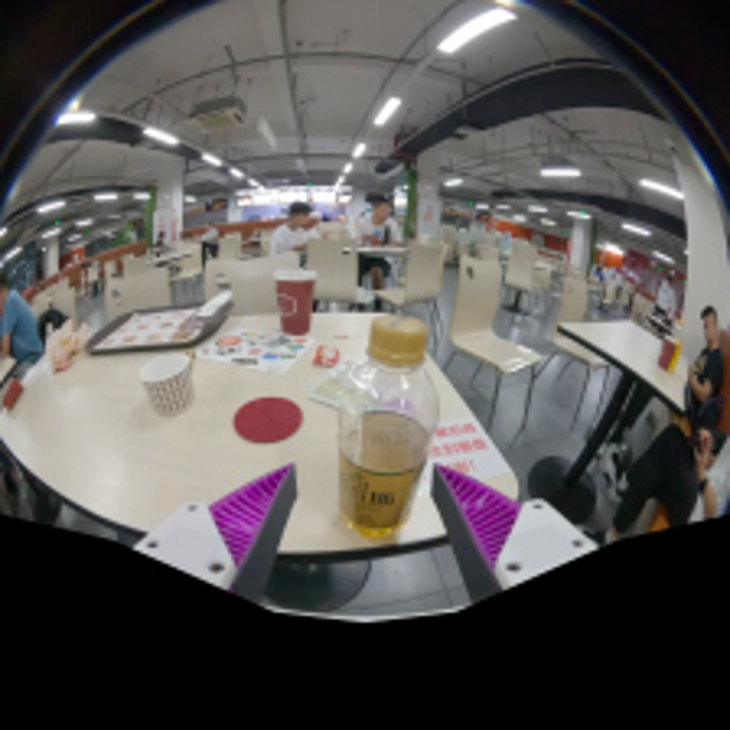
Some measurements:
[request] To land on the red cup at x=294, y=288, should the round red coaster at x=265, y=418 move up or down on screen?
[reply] up
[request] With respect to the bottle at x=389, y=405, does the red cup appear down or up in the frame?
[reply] up
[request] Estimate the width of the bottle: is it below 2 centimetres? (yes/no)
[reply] No
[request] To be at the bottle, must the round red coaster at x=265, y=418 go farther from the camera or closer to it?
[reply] closer
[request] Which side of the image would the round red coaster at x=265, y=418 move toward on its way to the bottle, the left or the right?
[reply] right
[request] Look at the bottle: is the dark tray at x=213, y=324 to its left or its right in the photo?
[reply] left
